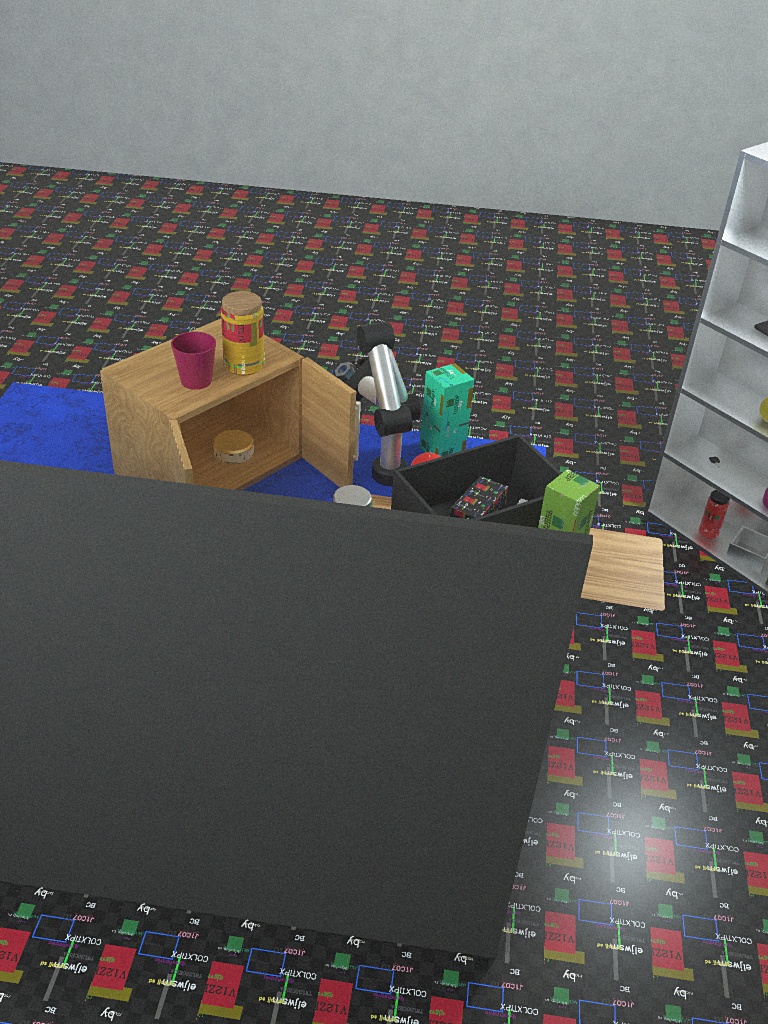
- What's the as-the-crow-flies distance from the can at pixel <233, 447> to the cup at pixel <194, 358> (metres)?
- ~0.30 m
- Please report the distance between the lens and the box at pixel <446, 410>. Answer in metres.
- ~2.21 m
- How far back from the lens is point <377, 456> (metres)?
- ~2.31 m
